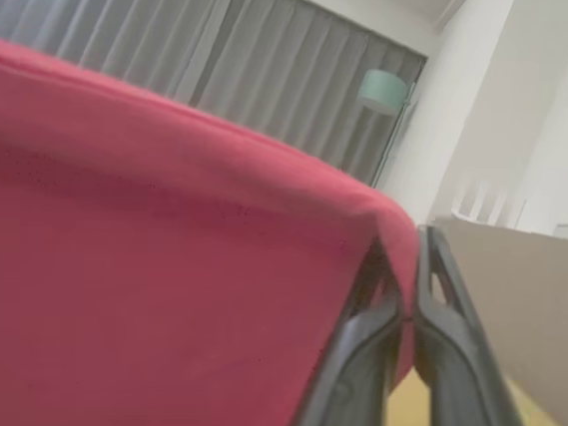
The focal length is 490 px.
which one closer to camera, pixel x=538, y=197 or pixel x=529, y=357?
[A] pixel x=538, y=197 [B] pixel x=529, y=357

[B]

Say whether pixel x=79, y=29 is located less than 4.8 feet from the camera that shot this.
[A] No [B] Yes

[A]

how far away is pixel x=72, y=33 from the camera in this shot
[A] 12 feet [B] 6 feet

[A]

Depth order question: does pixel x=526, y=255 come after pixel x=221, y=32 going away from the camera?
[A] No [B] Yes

[A]

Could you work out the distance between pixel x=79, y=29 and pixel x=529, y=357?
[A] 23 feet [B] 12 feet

[B]

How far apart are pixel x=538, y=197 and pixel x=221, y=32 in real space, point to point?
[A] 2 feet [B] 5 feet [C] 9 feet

[C]

